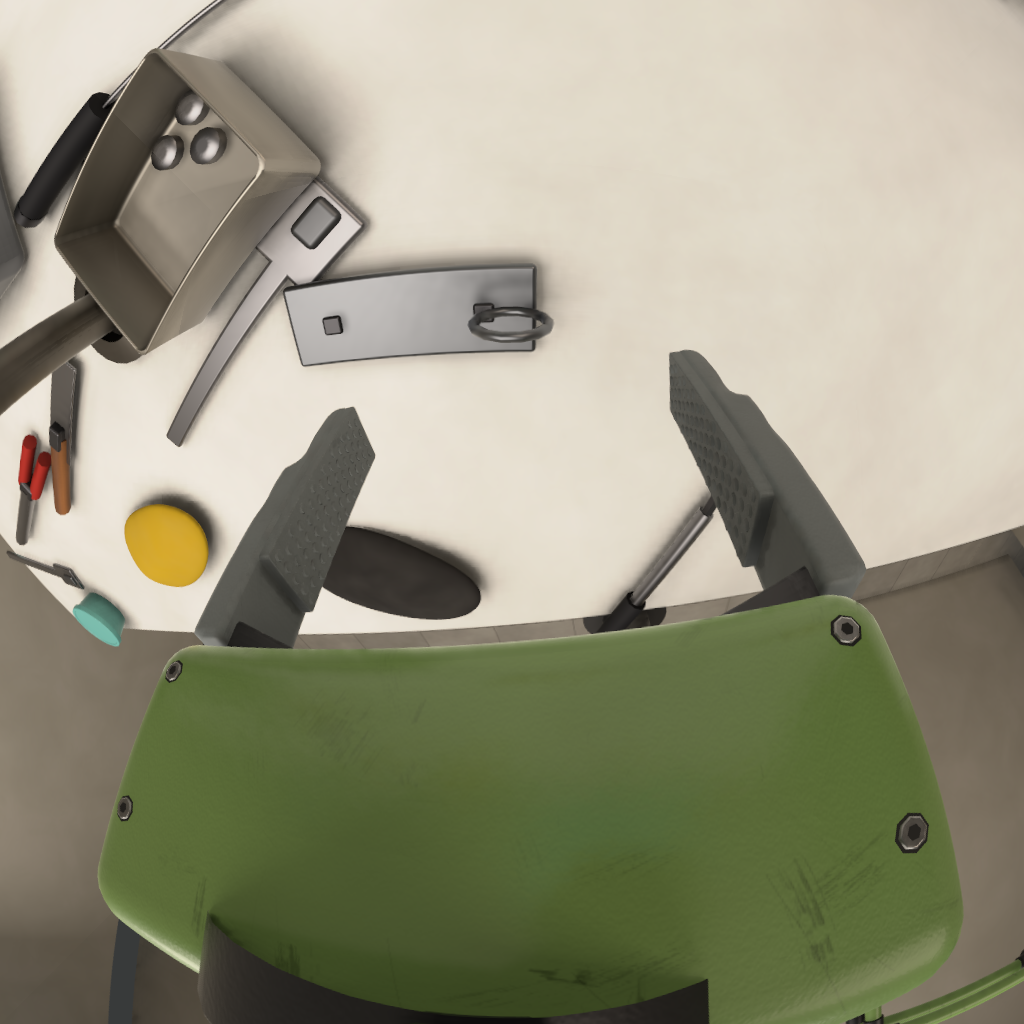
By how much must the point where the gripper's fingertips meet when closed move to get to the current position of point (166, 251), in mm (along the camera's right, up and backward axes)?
(-225, 135, -51)

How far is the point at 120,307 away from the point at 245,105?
0.456 feet

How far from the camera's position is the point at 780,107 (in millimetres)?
141

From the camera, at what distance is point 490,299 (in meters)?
0.229

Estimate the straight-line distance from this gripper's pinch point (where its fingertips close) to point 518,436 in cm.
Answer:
16.3

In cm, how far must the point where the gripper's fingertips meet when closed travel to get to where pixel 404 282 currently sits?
13.4

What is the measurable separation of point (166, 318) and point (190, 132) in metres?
0.125

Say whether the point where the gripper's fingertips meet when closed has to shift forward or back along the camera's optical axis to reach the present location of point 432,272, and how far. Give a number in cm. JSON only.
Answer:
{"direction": "forward", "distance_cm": 7.5}

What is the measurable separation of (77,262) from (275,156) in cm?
16.1

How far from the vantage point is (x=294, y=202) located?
0.613 feet

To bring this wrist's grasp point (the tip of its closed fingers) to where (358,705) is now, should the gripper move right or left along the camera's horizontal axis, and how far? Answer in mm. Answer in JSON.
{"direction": "left", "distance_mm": 17}

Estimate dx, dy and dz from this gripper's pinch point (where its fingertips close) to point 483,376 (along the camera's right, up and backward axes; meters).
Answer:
(-0.018, 0.051, -0.132)

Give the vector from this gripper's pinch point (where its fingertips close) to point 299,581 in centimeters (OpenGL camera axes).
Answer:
(-5.2, -5.2, 4.1)

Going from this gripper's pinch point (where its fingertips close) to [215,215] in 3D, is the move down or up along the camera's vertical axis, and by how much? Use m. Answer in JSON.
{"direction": "up", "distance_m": 0.142}

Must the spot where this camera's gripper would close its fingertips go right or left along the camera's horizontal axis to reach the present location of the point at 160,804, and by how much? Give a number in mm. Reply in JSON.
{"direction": "left", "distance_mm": 46}

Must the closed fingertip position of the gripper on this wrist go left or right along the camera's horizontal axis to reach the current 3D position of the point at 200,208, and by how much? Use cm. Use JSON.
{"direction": "left", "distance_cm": 18.9}

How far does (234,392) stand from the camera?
0.278 metres

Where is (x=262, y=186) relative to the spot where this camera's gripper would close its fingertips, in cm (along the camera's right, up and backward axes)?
(-11.3, 11.2, 0.1)

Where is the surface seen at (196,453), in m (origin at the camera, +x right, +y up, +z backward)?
(-0.272, 0.050, -0.315)

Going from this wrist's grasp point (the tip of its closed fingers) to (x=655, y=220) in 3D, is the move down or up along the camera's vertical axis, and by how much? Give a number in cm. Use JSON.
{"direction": "up", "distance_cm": 12.6}
